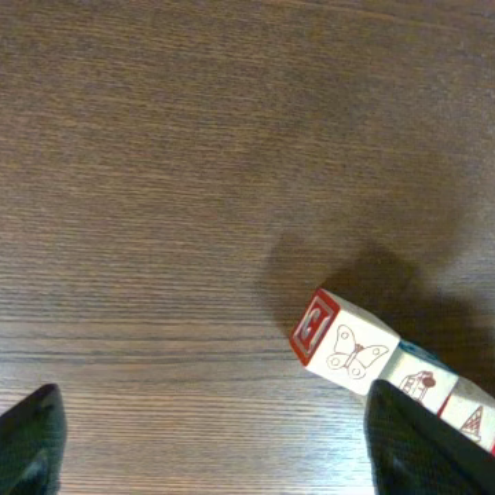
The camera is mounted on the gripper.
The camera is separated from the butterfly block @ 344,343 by 7.2 inches.
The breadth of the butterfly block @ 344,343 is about 1.6 inches.
